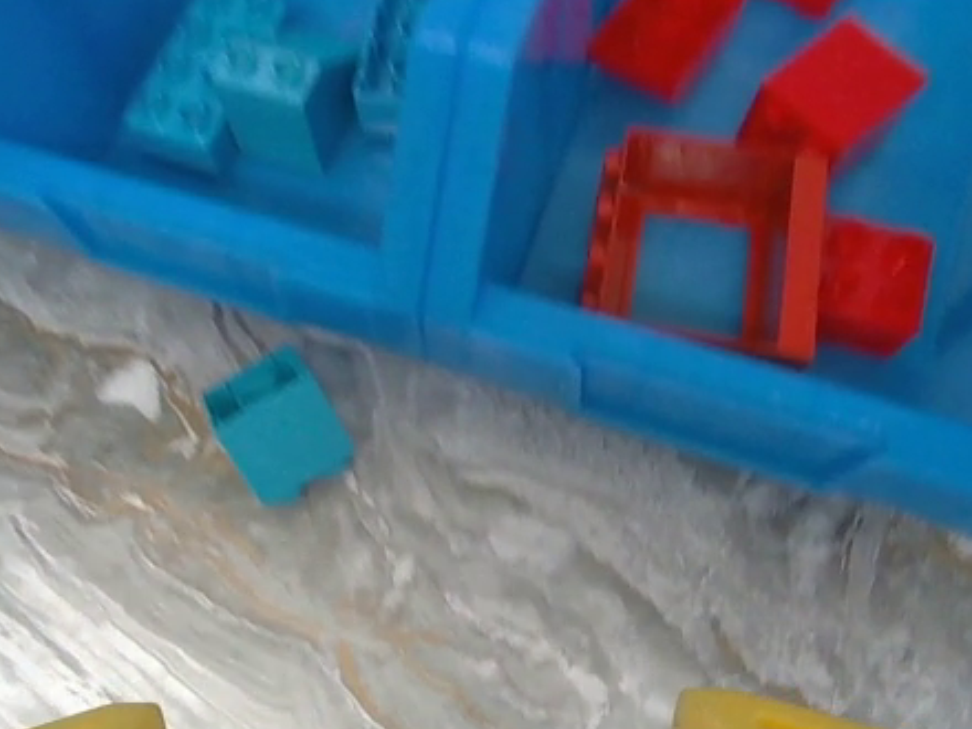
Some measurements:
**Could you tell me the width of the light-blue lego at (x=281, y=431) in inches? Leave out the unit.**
1.2

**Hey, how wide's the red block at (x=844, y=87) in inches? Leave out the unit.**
1.7

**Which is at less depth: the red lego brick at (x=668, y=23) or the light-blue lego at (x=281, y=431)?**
light-blue lego

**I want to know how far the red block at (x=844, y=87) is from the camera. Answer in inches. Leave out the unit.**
9.9

